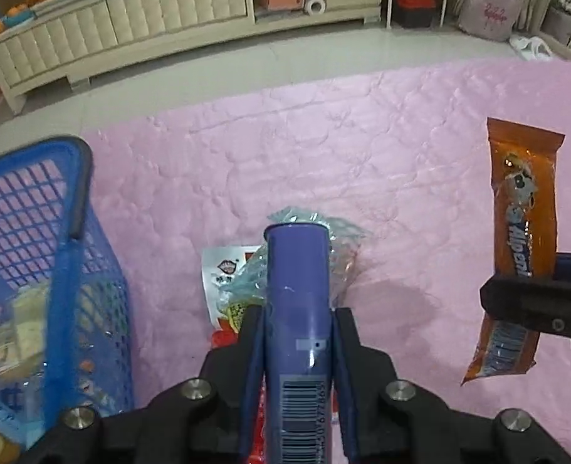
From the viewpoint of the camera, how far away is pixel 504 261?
124mm

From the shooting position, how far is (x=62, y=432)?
0.062m

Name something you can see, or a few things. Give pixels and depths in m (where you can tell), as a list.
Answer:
- blue mesh basket [64, 234]
- long orange snack packet [523, 197]: 0.116 m
- white packet [221, 272]: 0.281 m
- cream cabinet [165, 15]: 1.258 m
- pink quilt [353, 147]: 0.381 m
- purple snack box [294, 291]: 0.109 m

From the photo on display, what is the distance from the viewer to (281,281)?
11.1 cm

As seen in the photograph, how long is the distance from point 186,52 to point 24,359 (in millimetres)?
1507

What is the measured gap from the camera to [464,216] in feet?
1.036

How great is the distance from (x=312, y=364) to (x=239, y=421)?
33mm

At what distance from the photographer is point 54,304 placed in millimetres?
141

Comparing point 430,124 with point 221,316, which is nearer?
point 221,316

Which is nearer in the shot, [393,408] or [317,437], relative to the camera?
[393,408]

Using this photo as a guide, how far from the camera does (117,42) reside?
50.36 inches

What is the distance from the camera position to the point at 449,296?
272mm

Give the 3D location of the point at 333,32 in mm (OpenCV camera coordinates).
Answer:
(203, -849, 1474)

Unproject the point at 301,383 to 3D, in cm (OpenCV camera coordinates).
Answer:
(0.4, 4.2, 10.1)

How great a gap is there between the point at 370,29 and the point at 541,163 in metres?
1.639

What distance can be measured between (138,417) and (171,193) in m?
0.303

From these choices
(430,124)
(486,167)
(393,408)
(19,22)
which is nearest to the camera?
(393,408)

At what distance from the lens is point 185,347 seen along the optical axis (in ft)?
0.861
